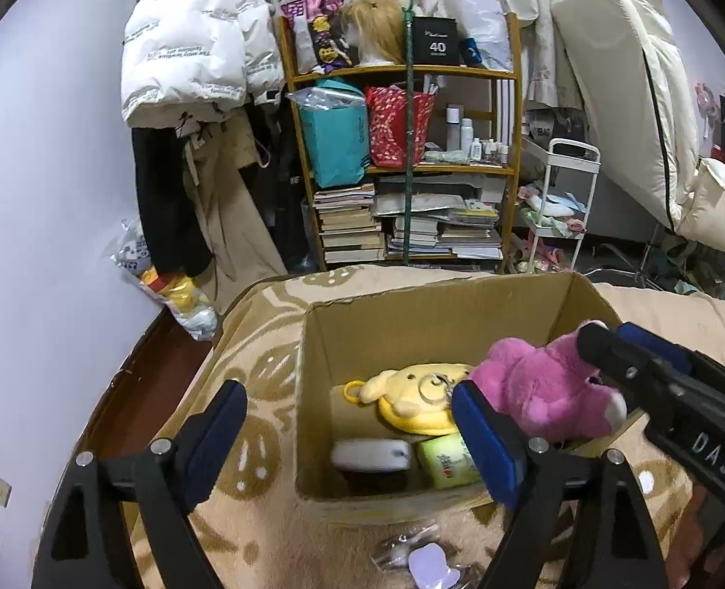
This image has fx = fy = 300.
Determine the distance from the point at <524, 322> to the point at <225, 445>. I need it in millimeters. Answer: Just about 264 millimeters.
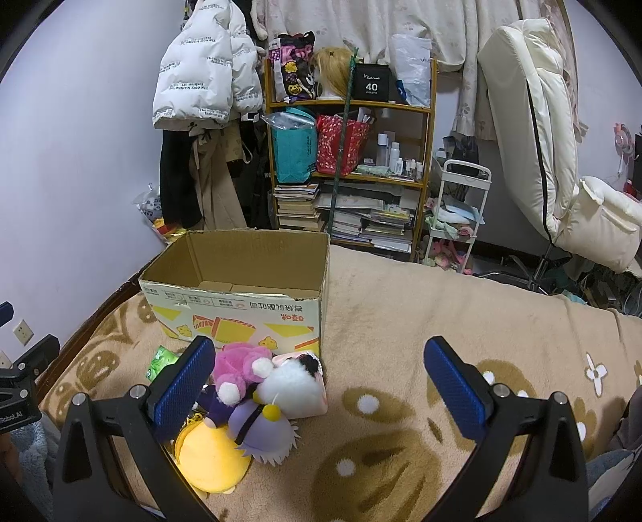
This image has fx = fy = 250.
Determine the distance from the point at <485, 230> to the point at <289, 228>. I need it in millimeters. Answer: Just about 1106 millimeters.
